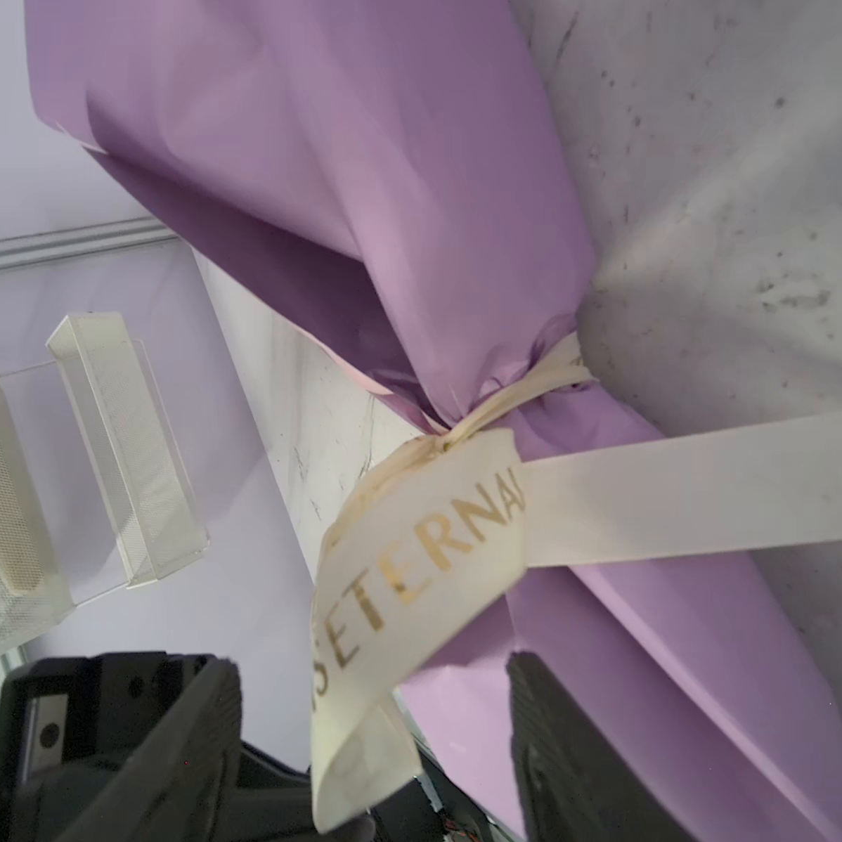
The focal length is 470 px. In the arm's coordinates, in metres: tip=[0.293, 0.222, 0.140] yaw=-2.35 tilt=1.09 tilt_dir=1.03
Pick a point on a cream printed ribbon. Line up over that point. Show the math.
Cream printed ribbon: at (729, 507)
Where the gripper would land: (585, 542)
Error right in the picture: about 0.014 m
Error up in the picture: about 0.013 m
Picture right, in the arm's axes = (cos(yaw), sin(yaw)) = (cos(-2.35), sin(-2.35)) = (-0.703, -0.711)
Picture up, in the arm's axes = (-sin(yaw), cos(yaw)) = (0.711, -0.703)
Move = error right * picture right + error up * picture up = 0.014 * (-0.703, -0.711) + 0.013 * (0.711, -0.703) = (-0.001, -0.019) m
Target = tip + move = (0.293, 0.222) + (-0.001, -0.019) = (0.292, 0.203) m
Distance to move = sqrt((-0.001)^2 + (-0.019)^2) = 0.019 m
Lined up before moving (within 0.02 m)? 0.019 < 0.02, so yes
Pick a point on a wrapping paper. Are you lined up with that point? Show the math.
Wrapping paper: at (336, 142)
Where the gripper would land: (585, 542)
Error right in the picture: about -0.081 m
Error up in the picture: about 0.072 m
Picture right, in the arm's axes = (cos(yaw), sin(yaw)) = (cos(-2.35), sin(-2.35)) = (-0.703, -0.711)
Picture up, in the arm's axes = (-sin(yaw), cos(yaw)) = (0.711, -0.703)
Move = error right * picture right + error up * picture up = -0.081 * (-0.703, -0.711) + 0.072 * (0.711, -0.703) = (0.108, 0.007) m
Target = tip + move = (0.293, 0.222) + (0.108, 0.007) = (0.401, 0.229) m
Distance to move = sqrt(0.108^2 + 0.007^2) = 0.108 m
Lined up (within 0.02 m)? 0.108 >= 0.02, so no
